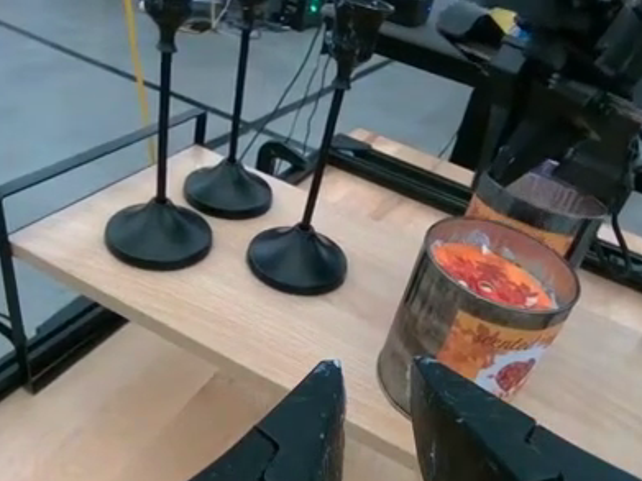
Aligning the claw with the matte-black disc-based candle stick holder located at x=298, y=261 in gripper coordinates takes 27 millimetres to the left and 48 millimetres down.
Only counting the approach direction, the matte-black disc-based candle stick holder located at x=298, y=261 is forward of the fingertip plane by 232 millimetres.
